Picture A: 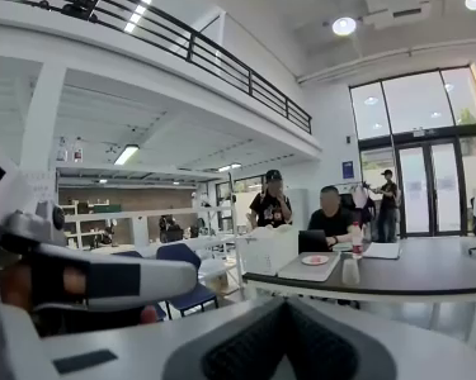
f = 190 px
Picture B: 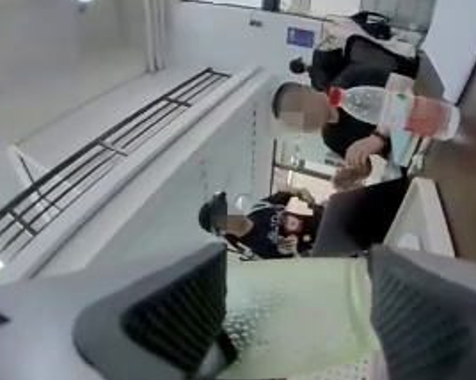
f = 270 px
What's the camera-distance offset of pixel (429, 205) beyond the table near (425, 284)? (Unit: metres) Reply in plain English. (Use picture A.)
The depth offset of pixel (429, 205) relative to the table near (425, 284) is 2.56 meters.

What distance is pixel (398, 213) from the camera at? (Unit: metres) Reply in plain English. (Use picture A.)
Pixel (398, 213) sits 3.41 meters from the camera.

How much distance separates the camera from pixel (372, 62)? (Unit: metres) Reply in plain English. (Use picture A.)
Looking through the camera, pixel (372, 62) is about 3.64 meters away.

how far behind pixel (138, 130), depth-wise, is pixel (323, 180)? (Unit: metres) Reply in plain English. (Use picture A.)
Pixel (323, 180) is farther from the camera than pixel (138, 130) by 1.39 meters.

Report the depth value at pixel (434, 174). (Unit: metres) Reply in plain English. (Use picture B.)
The camera is separated from pixel (434, 174) by 0.41 meters.

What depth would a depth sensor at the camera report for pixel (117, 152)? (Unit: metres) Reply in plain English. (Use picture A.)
The photo places pixel (117, 152) at a depth of 3.77 meters.

